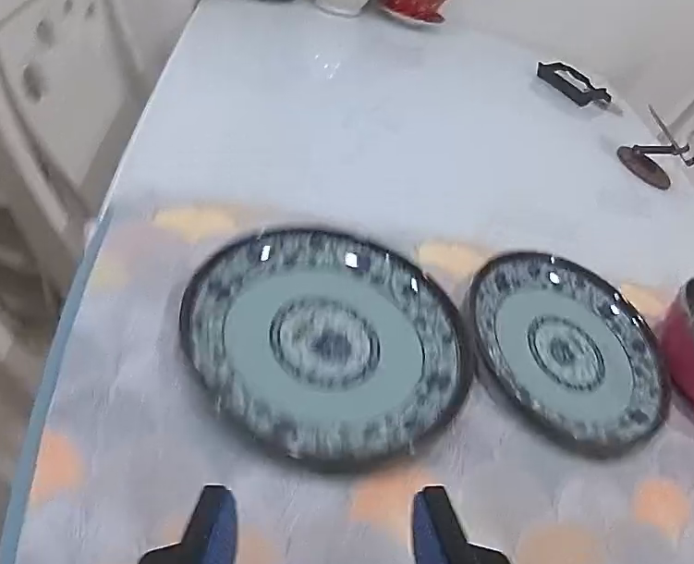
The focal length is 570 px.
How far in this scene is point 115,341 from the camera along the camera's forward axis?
0.299 metres

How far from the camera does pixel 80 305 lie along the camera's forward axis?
30.9cm

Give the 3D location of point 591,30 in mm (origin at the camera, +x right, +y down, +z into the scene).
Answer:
(480, -508, 973)

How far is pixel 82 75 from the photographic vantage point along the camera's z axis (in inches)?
21.93

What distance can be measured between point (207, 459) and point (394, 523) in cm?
10.0

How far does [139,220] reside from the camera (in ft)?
1.228

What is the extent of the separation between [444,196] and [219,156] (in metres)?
0.203

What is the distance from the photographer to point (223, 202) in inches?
16.53

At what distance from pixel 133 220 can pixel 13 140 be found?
6.13 inches

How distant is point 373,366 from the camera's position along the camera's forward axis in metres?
0.337

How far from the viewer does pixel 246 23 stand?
72.0cm

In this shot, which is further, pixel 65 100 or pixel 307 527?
pixel 65 100

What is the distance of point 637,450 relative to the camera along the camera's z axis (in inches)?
13.70

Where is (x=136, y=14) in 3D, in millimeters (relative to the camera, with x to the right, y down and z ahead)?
(-293, -394, 716)

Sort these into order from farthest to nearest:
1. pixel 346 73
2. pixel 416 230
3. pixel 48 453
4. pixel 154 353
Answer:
1. pixel 346 73
2. pixel 416 230
3. pixel 154 353
4. pixel 48 453

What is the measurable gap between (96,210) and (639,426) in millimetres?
551

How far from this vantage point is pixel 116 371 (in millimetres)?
286

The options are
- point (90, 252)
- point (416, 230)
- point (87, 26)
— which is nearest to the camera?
point (90, 252)

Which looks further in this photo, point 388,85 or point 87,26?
point 388,85

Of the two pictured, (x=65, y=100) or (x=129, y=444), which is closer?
(x=129, y=444)

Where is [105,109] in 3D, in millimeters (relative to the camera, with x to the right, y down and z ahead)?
(-282, -213, 615)

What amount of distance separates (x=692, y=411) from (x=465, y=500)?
24.3 centimetres

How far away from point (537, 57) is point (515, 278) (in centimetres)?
72.9
